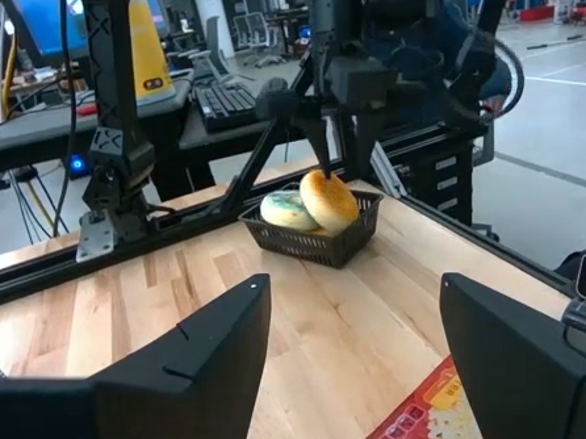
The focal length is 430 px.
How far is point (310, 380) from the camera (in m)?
0.355
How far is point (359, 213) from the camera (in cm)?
54.2
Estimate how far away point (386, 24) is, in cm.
44.8
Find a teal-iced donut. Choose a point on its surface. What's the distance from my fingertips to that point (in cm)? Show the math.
Where the fingertips would meet: pixel (358, 288), depth ~ 11.0 cm
Teal-iced donut: pixel (285, 210), depth ~ 49.9 cm
Ahead = object depth - fingertip depth = 49.9 - 11.0 = 38.9 cm
Right of the fingertips ~ -4.9 cm
Down from the fingertips ~ -2.3 cm
Distance = sqrt(ahead**2 + right**2 + down**2) = sqrt(38.9**2 + (-4.9)**2 + (-2.3)**2) = 39.3 cm
